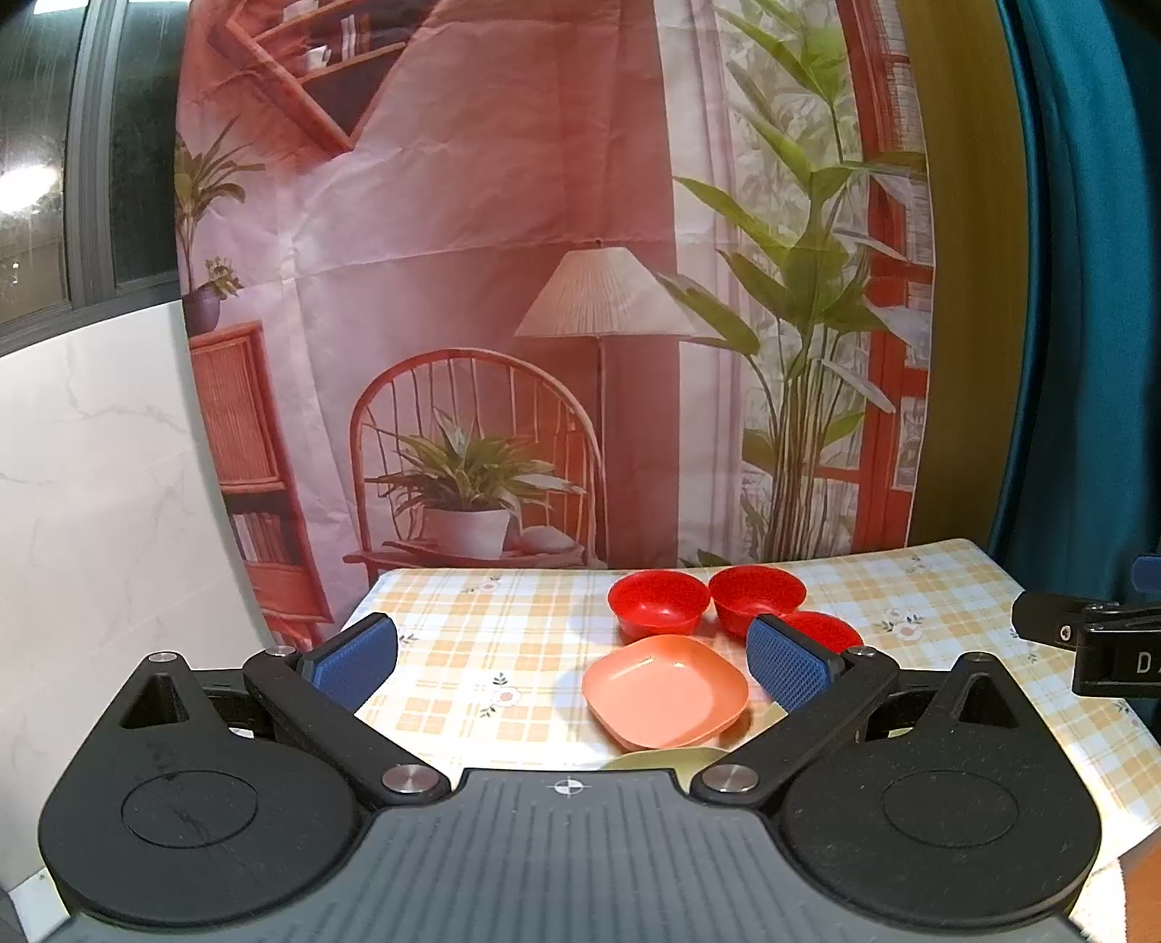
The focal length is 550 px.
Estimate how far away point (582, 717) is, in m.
0.472
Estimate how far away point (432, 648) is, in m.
0.583
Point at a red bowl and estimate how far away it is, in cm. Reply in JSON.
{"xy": [651, 600], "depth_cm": 60.9}
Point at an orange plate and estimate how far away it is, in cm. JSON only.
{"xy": [662, 692], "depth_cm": 48.9}
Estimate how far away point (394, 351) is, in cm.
71.5
